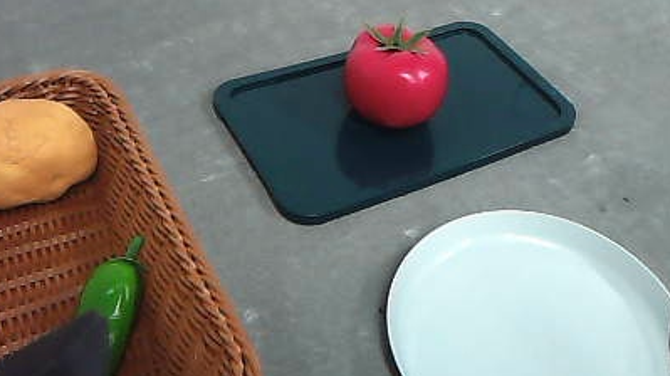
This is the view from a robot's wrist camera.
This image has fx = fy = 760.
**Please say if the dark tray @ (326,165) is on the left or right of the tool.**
Easy: left.

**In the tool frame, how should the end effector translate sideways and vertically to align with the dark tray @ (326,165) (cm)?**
Go 5.1 cm left and 14.0 cm down.

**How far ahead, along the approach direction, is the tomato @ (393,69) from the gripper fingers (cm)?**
The tomato @ (393,69): 43.4 cm.

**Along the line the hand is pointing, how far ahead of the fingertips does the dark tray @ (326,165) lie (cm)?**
The dark tray @ (326,165): 41.6 cm.

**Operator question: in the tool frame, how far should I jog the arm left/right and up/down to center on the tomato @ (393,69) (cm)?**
The gripper should go 0.1 cm left and 7.1 cm down.

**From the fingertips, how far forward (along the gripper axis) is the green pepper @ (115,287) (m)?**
0.259 m.

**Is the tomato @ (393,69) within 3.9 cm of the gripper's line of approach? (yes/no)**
no

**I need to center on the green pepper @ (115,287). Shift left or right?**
For the green pepper @ (115,287), it's left.

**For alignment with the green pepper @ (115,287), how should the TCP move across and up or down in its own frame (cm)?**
Move 15.3 cm left and 14.8 cm down.

